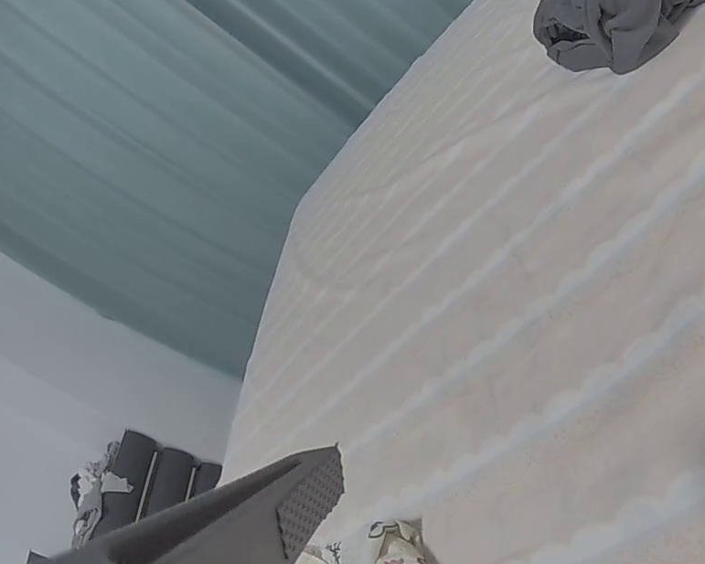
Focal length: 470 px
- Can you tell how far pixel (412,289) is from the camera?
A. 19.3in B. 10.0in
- A
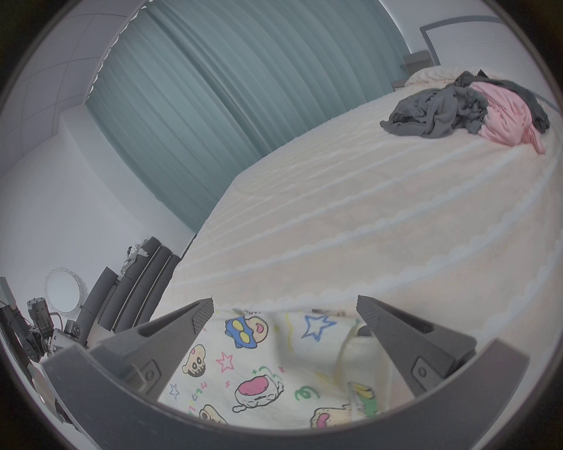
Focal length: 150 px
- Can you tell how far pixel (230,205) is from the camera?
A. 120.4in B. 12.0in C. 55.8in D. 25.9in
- D
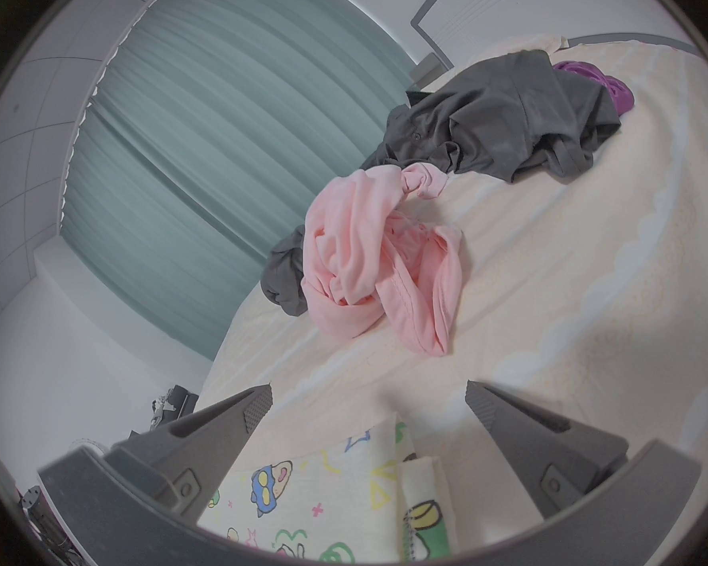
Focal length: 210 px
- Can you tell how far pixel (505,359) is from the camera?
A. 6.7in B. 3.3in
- B
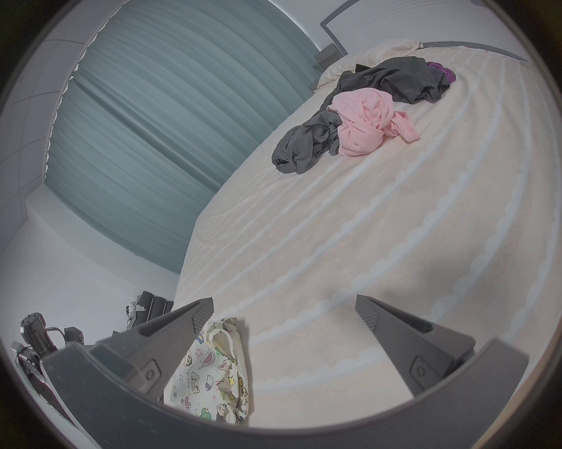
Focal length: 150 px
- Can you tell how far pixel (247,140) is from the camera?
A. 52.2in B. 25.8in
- A
